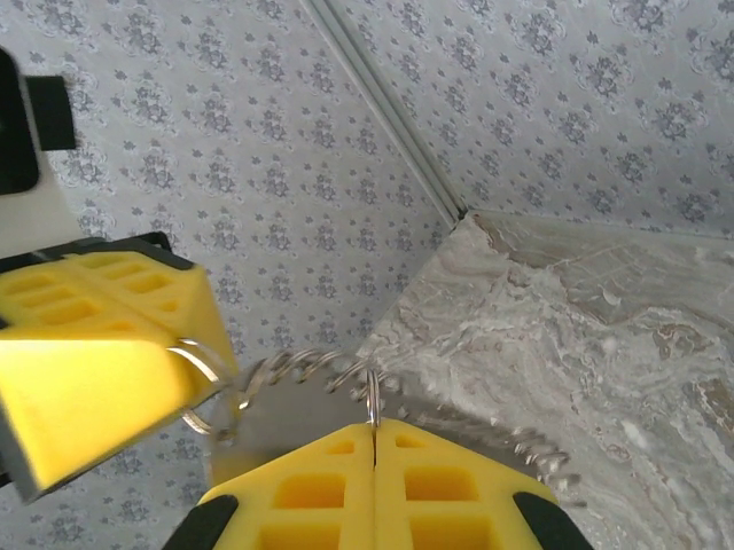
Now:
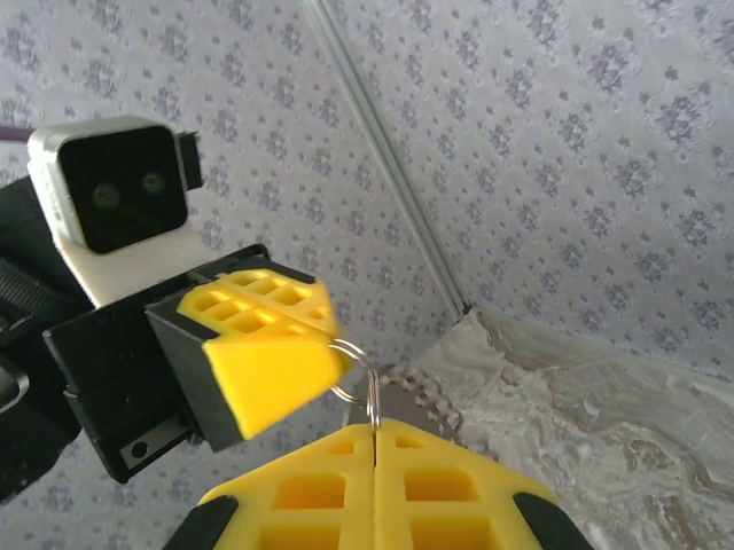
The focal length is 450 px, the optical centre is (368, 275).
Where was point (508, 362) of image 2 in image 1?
[514, 263]
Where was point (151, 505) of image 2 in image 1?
[160, 468]
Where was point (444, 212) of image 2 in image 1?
[422, 105]
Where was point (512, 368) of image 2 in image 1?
[518, 268]
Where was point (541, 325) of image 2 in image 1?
[546, 218]
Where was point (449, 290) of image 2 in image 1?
[439, 196]
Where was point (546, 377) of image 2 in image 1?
[558, 272]
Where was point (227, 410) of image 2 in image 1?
moved
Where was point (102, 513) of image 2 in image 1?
[109, 484]
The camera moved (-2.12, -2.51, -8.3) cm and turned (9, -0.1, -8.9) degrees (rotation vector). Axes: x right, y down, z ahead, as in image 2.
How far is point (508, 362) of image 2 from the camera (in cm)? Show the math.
Same point in image 1: (514, 263)
Lens distortion: small
Corrected for the turn = (514, 263) rotated by (-9, 0.1, 8.9) degrees = (511, 357)
Parallax in y = 357 - 362 = -5 px, too small to triangulate
Depth: about 78.4 cm
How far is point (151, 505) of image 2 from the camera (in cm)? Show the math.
Same point in image 1: (160, 468)
Lens distortion: small
Corrected for the turn = (160, 468) rotated by (-9, 0.1, 8.9) degrees = (109, 519)
Parallax in x = 109 - 151 = -42 px
Pixels from centre = 109 - 368 = -259 px
Depth = (focal length * move right - pixels from centre * move ahead) / parallax = (450 * (-2.12) - (-259) * (-8.3)) / (-42) = (-954 - 2149.7) / (-42) = -3103.7 / (-42) = 73.9 cm
